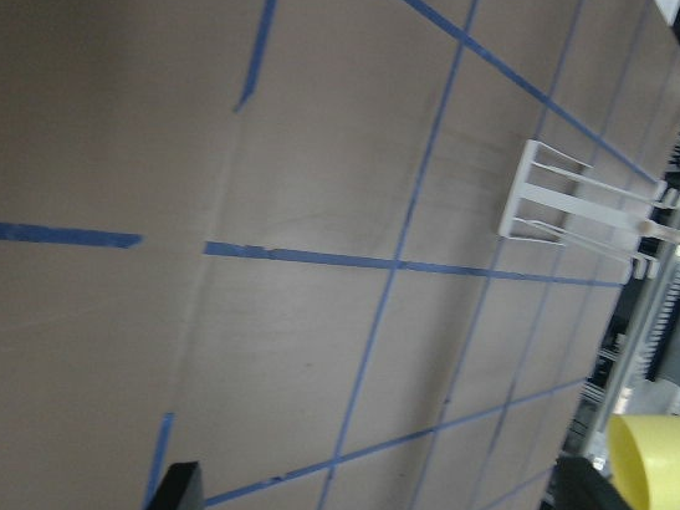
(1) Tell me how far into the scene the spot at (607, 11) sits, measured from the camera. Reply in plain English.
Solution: Looks like 61.4 cm.
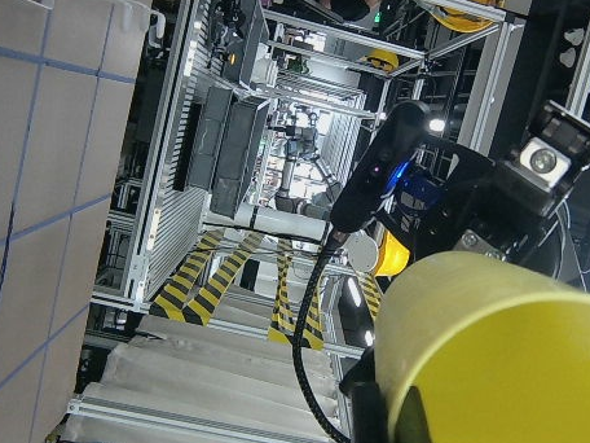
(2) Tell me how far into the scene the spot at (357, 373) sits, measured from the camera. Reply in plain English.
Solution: Looks like 26.9 cm.
